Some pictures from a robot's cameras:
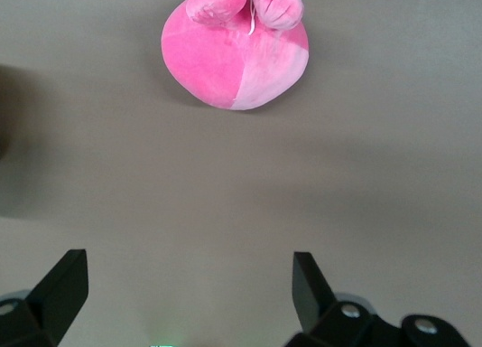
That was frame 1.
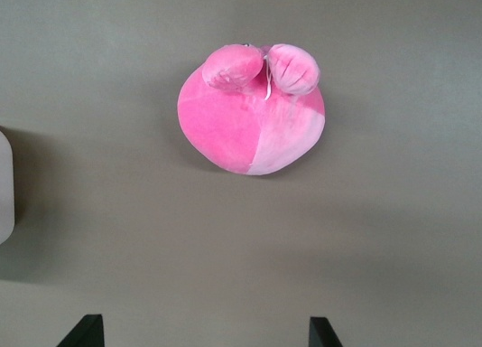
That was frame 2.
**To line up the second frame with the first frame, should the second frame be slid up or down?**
up

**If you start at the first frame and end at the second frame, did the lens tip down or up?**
up

